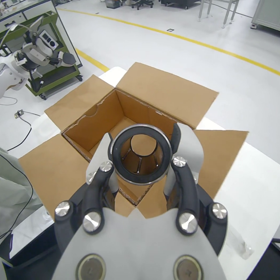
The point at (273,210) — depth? 32.6 centimeters
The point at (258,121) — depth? 109.9 centimeters
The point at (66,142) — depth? 35.7 centimeters
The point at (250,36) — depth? 178.0 centimeters
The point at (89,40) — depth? 222.1 centimeters
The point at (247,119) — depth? 112.6 centimeters
